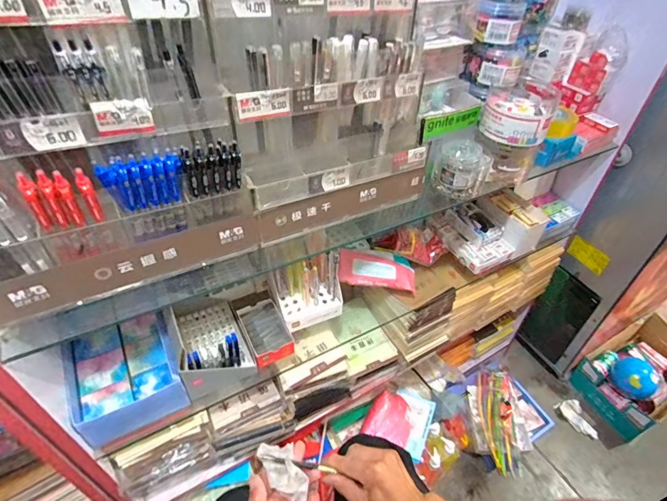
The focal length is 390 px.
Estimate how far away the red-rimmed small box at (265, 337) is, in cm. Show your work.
Edges: (256, 303), (280, 360)
Physical size ≈ 11.5 cm
Apparent size = √((280 − 256)² + (360 − 303)²) = 62 px
Depth = focal length × physical size ÷ apparent size = 390 × 11.5 ÷ 62 = 72.3 cm
